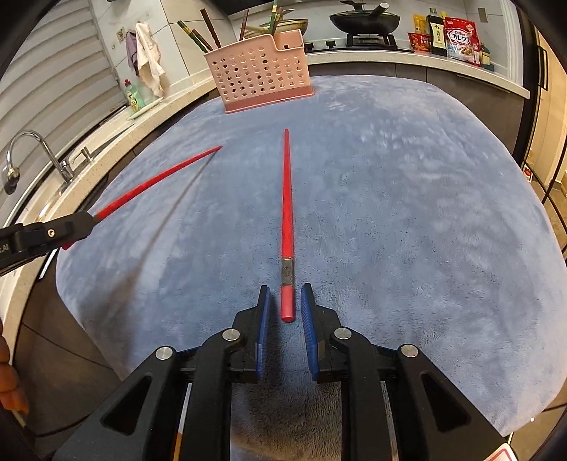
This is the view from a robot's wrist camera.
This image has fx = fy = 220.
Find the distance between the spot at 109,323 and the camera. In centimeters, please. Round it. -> Roughly 14 centimeters.
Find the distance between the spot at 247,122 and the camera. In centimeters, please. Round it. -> Roughly 32 centimeters.
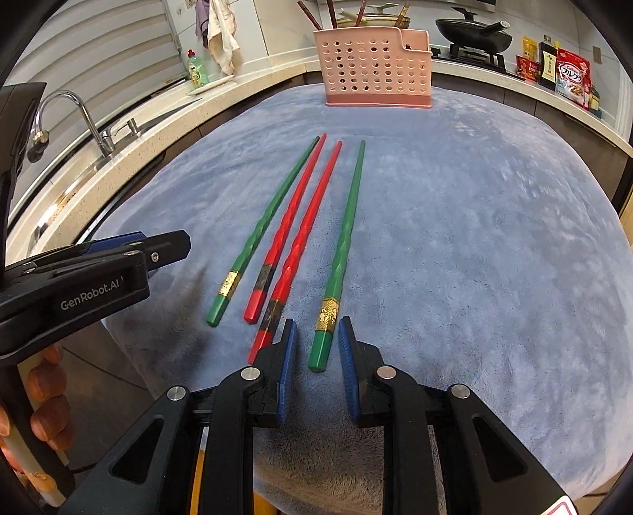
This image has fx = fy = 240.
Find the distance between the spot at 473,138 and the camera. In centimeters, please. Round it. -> Roughly 24 centimeters.
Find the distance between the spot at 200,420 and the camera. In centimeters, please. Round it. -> Roughly 6 centimeters.
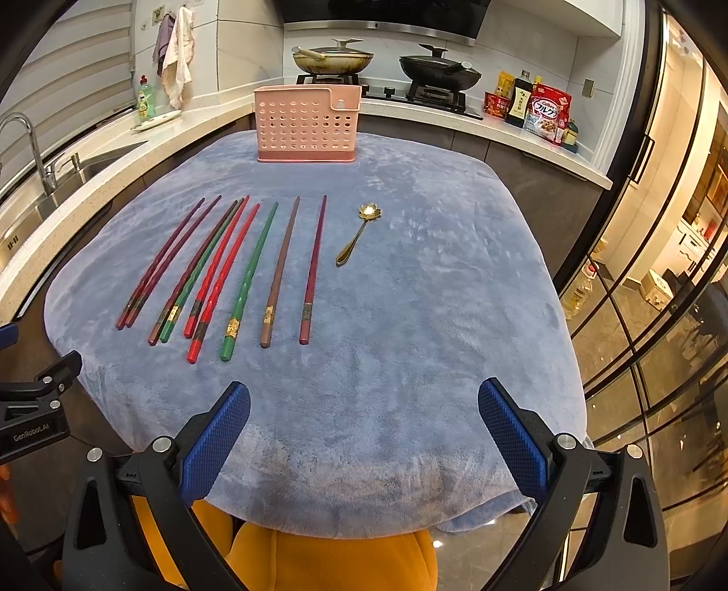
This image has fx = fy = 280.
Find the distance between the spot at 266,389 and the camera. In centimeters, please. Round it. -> Roughly 20 centimeters.
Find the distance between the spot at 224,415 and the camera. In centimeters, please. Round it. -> Roughly 9 centimeters.
